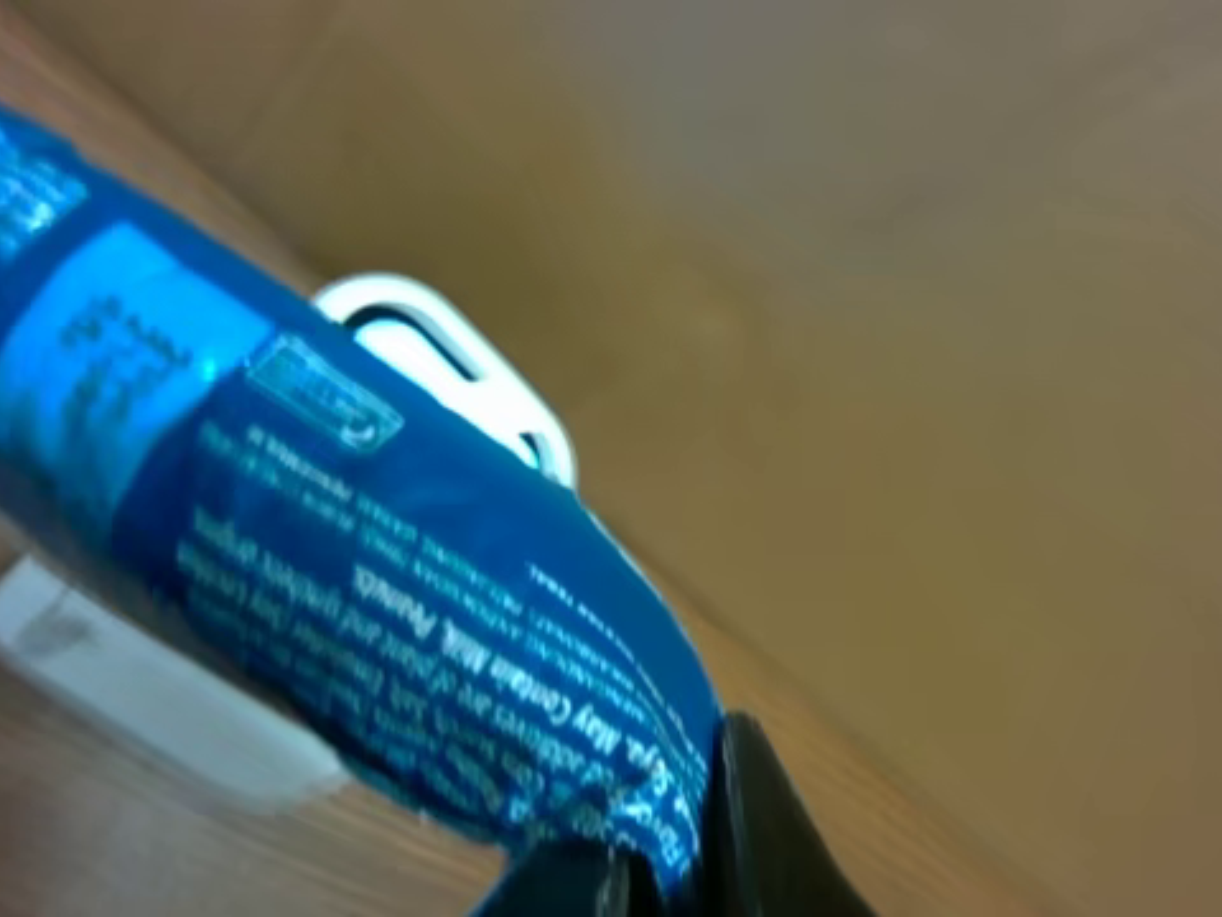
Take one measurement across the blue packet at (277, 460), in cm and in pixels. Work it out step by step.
True size ≈ 2.9 cm
Edge pixels: (171, 610), (359, 347)
Size in pixels = √((359 − 171)² + (610 − 347)²) = 323 px
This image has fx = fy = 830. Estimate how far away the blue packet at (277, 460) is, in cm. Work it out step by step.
Distance = focal length × true size ÷ size in pixels = 830 × 2.9 ÷ 323 = 7.5 cm
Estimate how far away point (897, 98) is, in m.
0.22
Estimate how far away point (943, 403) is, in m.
0.29
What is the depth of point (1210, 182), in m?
0.21
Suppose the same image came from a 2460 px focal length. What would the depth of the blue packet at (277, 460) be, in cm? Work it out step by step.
Distance = focal length × true size ÷ size in pixels = 2460 × 2.9 ÷ 323 = 22.1 cm
